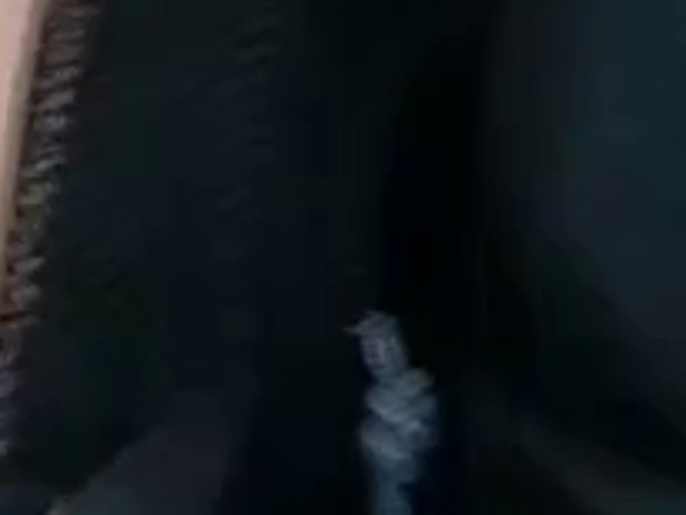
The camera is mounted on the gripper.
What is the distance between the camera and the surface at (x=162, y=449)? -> approximately 85 mm
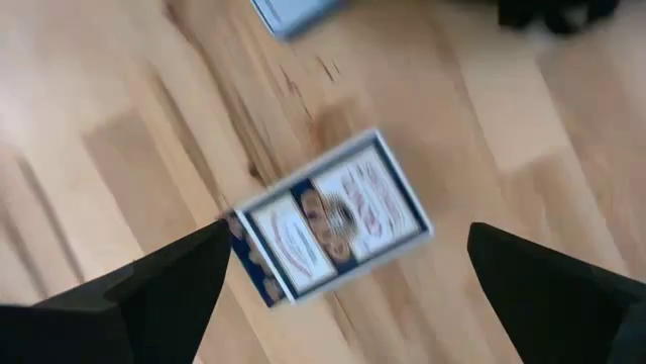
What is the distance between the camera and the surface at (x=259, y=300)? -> approximately 207 mm
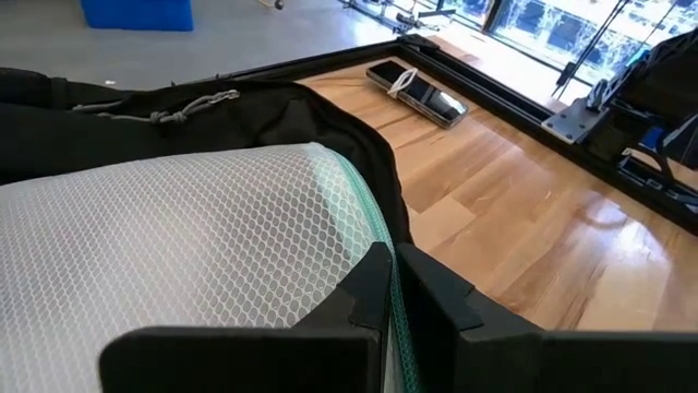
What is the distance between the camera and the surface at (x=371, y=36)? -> approximately 2696 mm
